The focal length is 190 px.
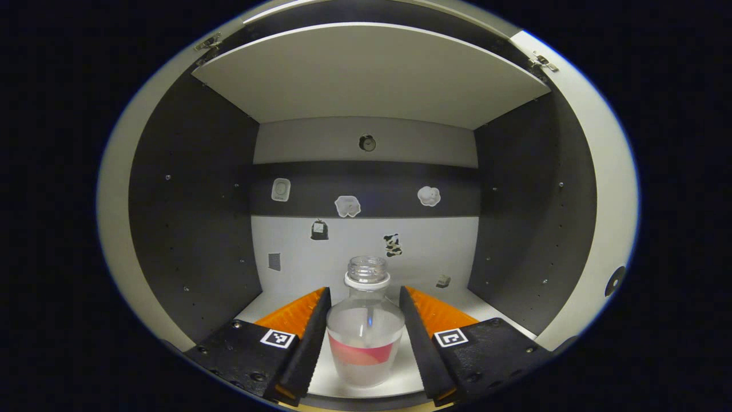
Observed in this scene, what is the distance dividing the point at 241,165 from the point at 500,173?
49.4 cm

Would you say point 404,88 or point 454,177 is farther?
point 454,177

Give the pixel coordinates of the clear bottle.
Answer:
(365, 337)

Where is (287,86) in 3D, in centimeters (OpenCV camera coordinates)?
(-12.0, -21.3, 20.2)

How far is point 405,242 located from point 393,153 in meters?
0.198

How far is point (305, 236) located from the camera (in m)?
0.332

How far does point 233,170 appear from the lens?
25.6 centimetres

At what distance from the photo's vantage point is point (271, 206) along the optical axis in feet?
1.059

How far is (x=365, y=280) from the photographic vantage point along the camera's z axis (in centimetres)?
10.1

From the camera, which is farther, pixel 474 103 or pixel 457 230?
pixel 457 230

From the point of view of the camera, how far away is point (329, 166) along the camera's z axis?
0.330 metres

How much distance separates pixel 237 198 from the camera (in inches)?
10.88

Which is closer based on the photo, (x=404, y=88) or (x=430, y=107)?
(x=404, y=88)

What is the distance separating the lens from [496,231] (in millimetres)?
287

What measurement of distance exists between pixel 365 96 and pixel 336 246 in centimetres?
31.1

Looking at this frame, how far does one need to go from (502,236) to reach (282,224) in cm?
42.0

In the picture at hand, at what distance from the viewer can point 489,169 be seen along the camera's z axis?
1.017 feet

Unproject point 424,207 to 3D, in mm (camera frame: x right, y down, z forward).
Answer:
(114, -2, 342)
